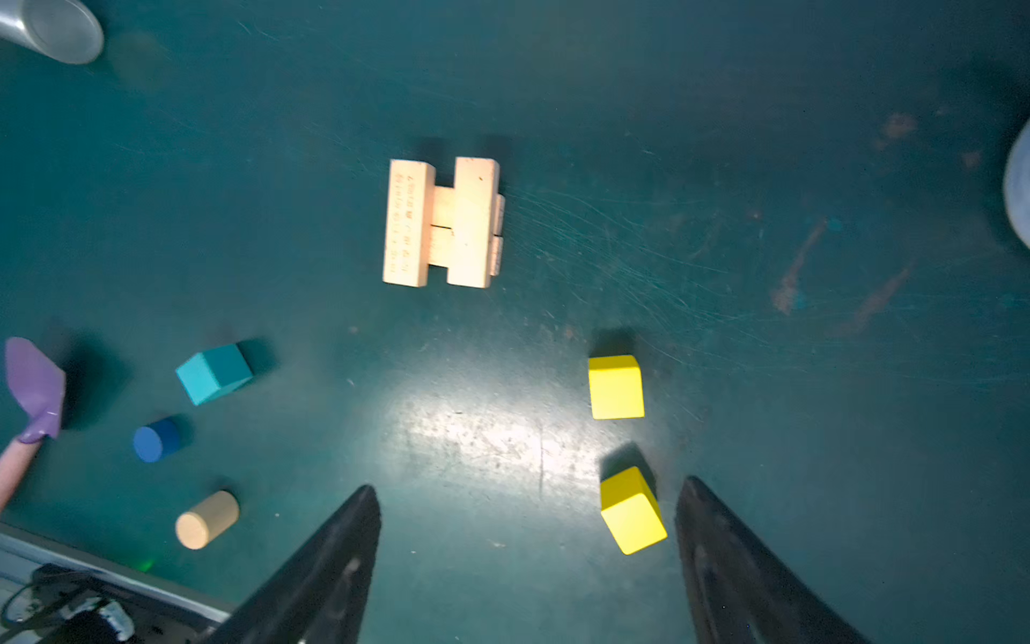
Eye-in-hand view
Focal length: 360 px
1. Can you estimate how wide the yellow cube near (631, 513) actually is? Give it in centimeters. Digits only.
3.4
2. The yellow cube near (631, 513) and the teal cube near (212, 374): which is further from the camera?
teal cube
3. Tell me the distance from the camera to the tan cylinder near (212, 515). Give it in centimeters. Digits only.
29.8
